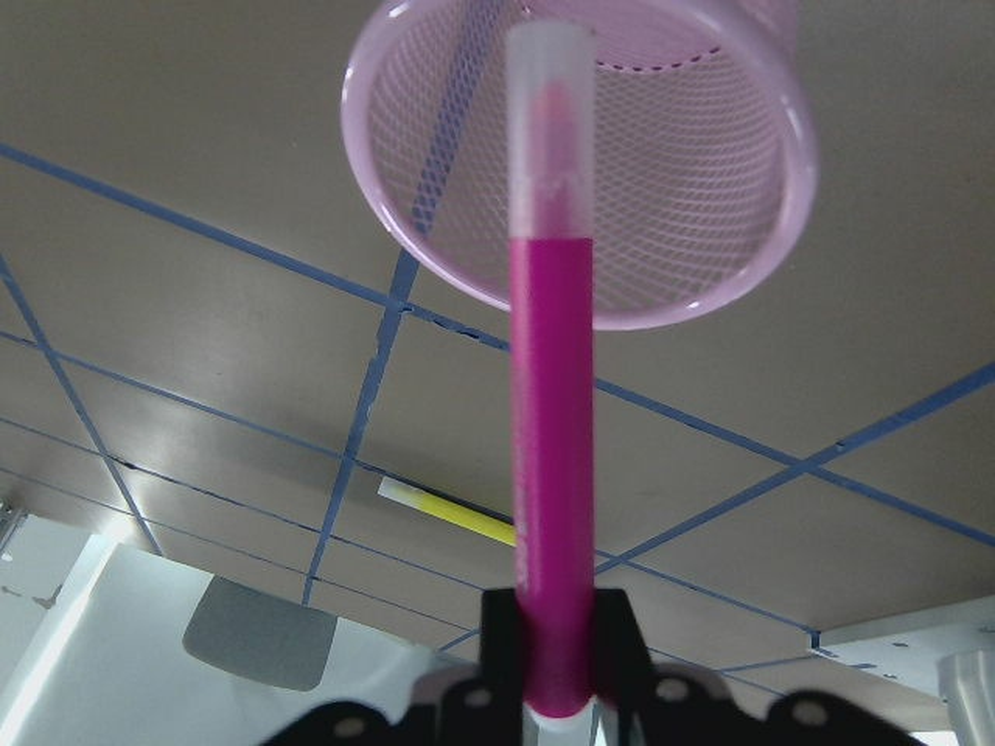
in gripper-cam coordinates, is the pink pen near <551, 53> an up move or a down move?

up

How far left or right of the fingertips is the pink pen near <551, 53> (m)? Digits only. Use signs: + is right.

-0.003

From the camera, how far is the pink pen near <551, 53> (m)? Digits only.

0.121

